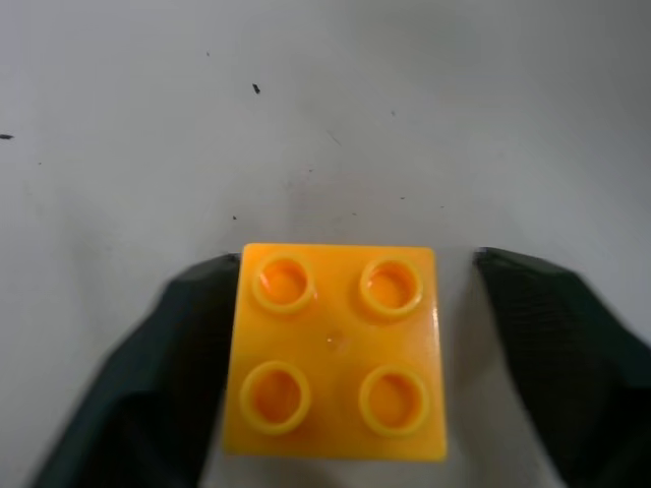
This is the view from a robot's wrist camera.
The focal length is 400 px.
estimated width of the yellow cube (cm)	3.5
